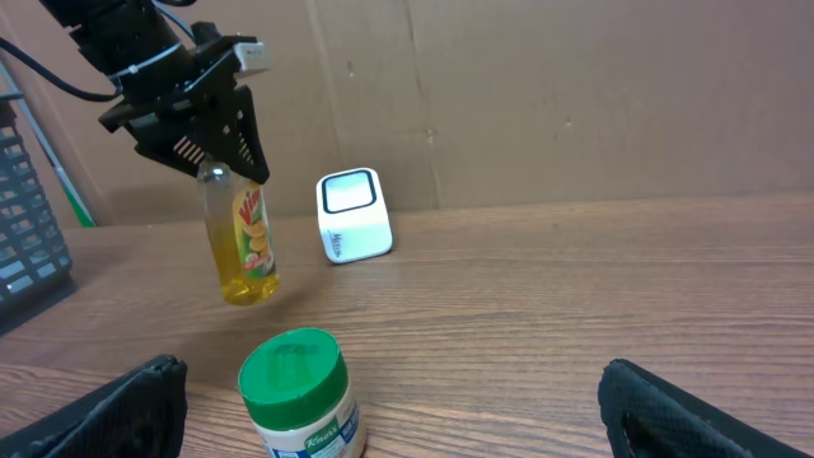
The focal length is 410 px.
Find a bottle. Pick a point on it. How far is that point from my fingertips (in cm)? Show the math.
Where the fingertips would meet: at (402, 378), depth ~ 9.5 cm
Bottle: at (235, 218), depth ~ 35.5 cm
Forward = object depth - fingertip depth = 35.5 - 9.5 = 26.0 cm
Right of the fingertips ~ -14.4 cm
Down from the fingertips ~ -4.2 cm
Straight-line distance = sqrt(forward**2 + right**2 + down**2) = sqrt(26.0**2 + (-14.4)**2 + (-4.2)**2) = 30.0 cm
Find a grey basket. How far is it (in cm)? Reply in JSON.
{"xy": [34, 258], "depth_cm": 55.9}
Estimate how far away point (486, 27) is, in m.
0.520
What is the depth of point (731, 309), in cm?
34.8
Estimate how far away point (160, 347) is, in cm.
44.8
